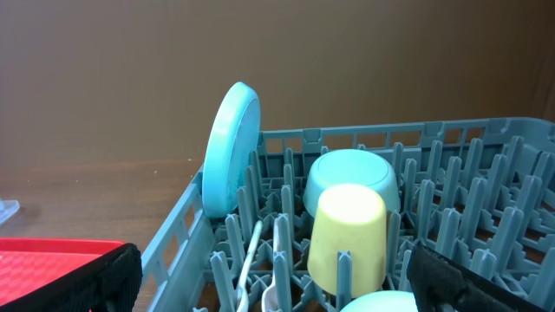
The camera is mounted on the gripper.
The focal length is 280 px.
<question>Tell me: the surface at x=113, y=226 or the surface at x=36, y=282, which is nearer the camera? Return JSON.</question>
<answer>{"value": "surface at x=36, y=282"}</answer>
<question>Tell me: the surface at x=461, y=252 or the surface at x=81, y=192, which is nearer the camera? Return JSON.</question>
<answer>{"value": "surface at x=461, y=252"}</answer>
<question>Tell me: the surface at x=56, y=173 or the surface at x=169, y=295, which is nearer the camera? Return JSON.</question>
<answer>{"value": "surface at x=169, y=295"}</answer>
<question>Can you tell how far the surface at x=295, y=249 is from the camera? Measure in mm. Return JSON.</question>
<answer>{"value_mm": 350}</answer>
